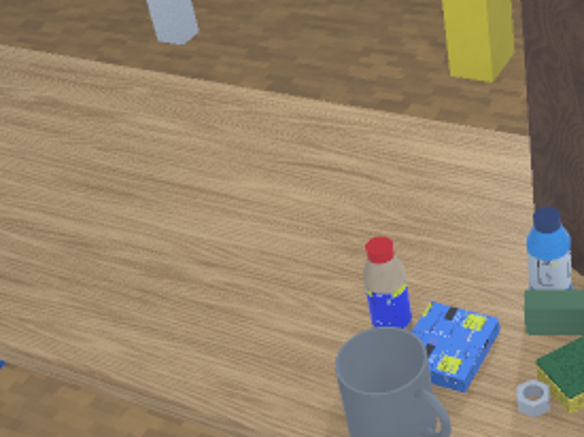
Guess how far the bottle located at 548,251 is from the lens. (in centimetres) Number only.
120.0
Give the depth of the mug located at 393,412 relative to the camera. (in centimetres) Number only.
108.0
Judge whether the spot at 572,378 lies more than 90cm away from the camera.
yes
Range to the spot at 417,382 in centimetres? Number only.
107.4
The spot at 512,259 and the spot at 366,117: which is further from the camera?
spot at 366,117
